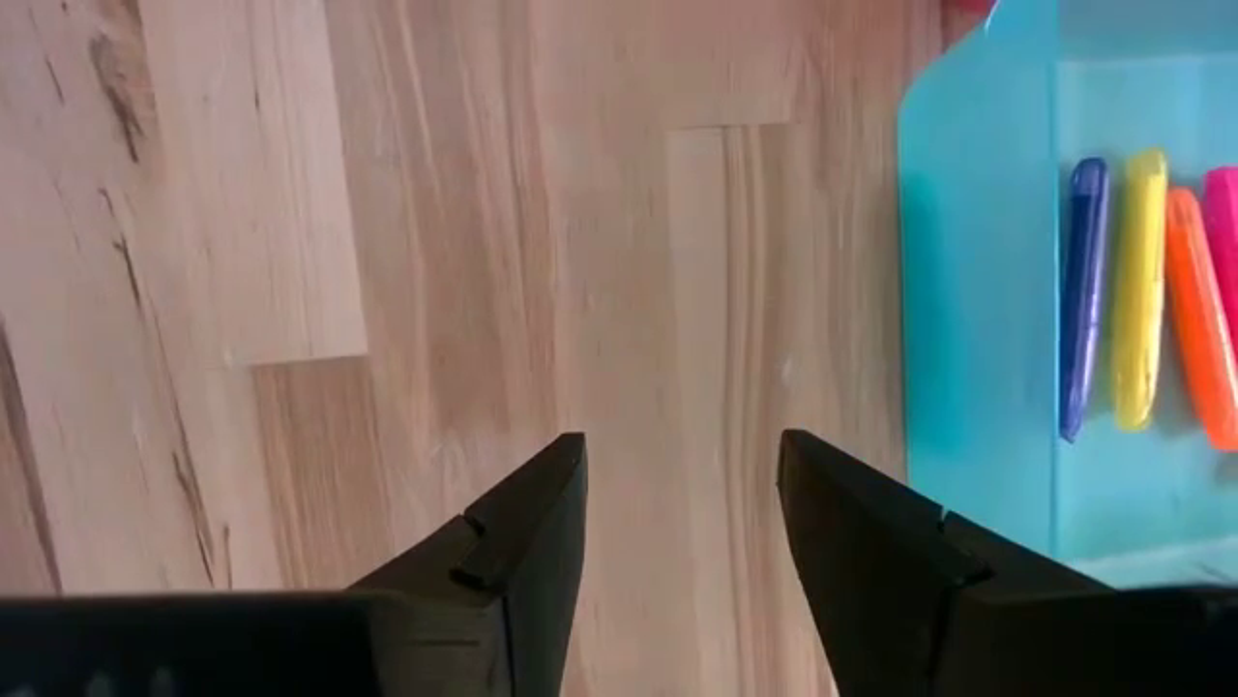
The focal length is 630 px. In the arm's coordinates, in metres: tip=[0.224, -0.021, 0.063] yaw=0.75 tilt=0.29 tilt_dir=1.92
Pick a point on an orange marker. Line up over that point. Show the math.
Orange marker: pixel (1202, 328)
Where the gripper would land: (638, 384)
Offset right in the picture: about 0.182 m
Offset up in the picture: about 0.016 m
Picture right, in the arm's axes = (cos(yaw), sin(yaw)) = (cos(0.75), sin(0.75)) = (0.732, 0.682)
Picture up, in the arm's axes = (-sin(yaw), cos(yaw)) = (-0.682, 0.732)
Move = offset right * picture right + offset up * picture up = 0.182 * (0.732, 0.682) + 0.016 * (-0.682, 0.732) = (0.122, 0.136) m
New position = tip + move = (0.224, -0.021) + (0.122, 0.136) = (0.346, 0.115) m
Length of the move = sqrt(0.122^2 + 0.136^2) = 0.183 m
Lined up before the move (within 0.02 m)? 0.183 >= 0.02, so no
